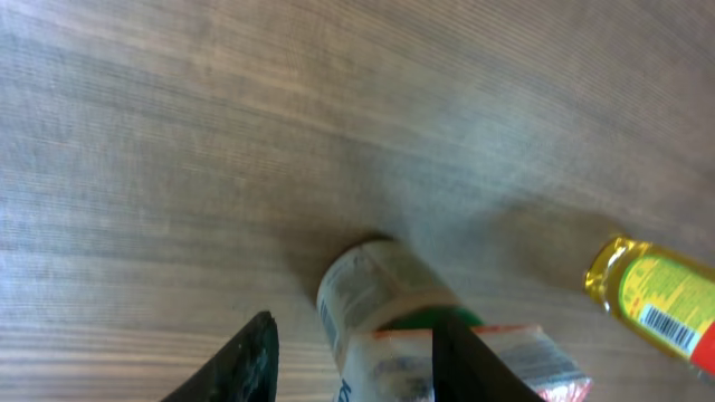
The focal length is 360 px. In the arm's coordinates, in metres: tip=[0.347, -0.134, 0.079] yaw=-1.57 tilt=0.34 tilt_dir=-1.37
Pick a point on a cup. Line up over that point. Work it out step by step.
Cup: at (374, 307)
Going straight down, the gripper lands at: (293, 202)
Error right in the picture ≈ 0.024 m
Error up in the picture ≈ -0.032 m
Picture right, in the arm's axes = (cos(yaw), sin(yaw)) = (cos(-1.57), sin(-1.57)) = (0.001, -1.000)
Picture up, in the arm's axes = (-sin(yaw), cos(yaw)) = (1.000, 0.001)
Move = error right × picture right + error up × picture up = 0.024 × (0.001, -1.000) + (-0.032) × (1.000, 0.001) = (-0.032, -0.024) m
Target = tip + move = (0.347, -0.134) + (-0.032, -0.024) = (0.315, -0.158) m
Distance to move = √((-0.032)² + (-0.024)²) = 0.040 m
Already lined up (within 0.02 m)? 0.040 ≥ 0.02, so no
